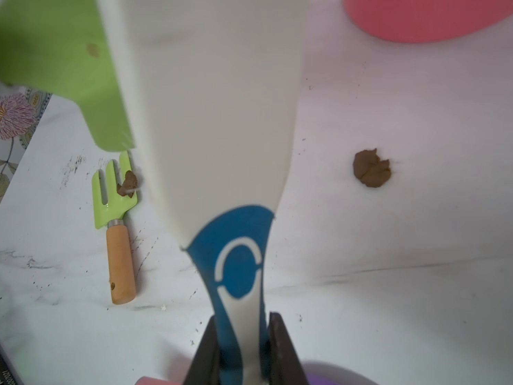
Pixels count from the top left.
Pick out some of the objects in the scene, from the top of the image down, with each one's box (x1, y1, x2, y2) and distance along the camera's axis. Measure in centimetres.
- brown clay lump: [353, 148, 391, 188]; 18.7 cm
- green garden fork: [92, 151, 138, 304]; 23.5 cm
- brown clay lump: [117, 170, 138, 198]; 28.5 cm

